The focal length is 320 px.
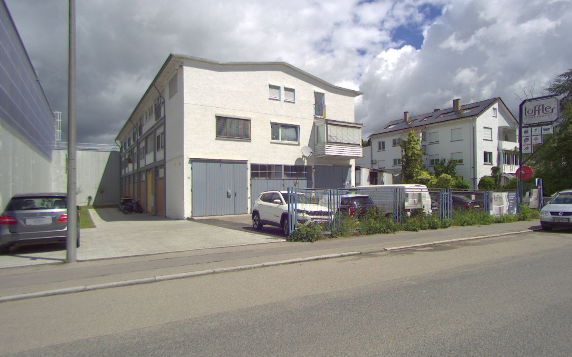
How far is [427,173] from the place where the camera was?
37.8 meters

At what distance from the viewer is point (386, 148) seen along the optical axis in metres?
47.9

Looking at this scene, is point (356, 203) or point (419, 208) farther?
point (419, 208)

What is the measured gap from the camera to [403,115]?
162 feet

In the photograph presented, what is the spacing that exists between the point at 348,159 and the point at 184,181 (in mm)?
13490

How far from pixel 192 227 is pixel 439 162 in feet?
112

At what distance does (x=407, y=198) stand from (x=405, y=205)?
302 mm

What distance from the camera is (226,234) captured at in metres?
10.5

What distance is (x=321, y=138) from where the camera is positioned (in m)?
23.9

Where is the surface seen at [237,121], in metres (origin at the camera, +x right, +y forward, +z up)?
(-3.28, 21.86, 3.70)

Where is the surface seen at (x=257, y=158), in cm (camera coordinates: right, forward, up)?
(-197, 2217, 133)

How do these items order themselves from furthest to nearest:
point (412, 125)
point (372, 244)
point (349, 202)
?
point (412, 125) → point (349, 202) → point (372, 244)

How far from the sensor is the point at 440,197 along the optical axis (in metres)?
13.7

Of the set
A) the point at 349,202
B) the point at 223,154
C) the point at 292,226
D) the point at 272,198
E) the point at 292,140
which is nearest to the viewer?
the point at 292,226

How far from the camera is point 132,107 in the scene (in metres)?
32.1

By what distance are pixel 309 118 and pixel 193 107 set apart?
8970 millimetres

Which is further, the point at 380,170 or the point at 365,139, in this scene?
the point at 365,139

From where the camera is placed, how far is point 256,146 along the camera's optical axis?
22.1m

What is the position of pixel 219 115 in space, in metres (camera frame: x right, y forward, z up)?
(-4.38, 21.20, 3.99)

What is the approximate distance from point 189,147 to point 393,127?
34913 millimetres

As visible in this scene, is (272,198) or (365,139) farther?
(365,139)

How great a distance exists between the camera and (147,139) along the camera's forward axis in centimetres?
3144

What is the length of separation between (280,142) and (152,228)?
12.4 meters
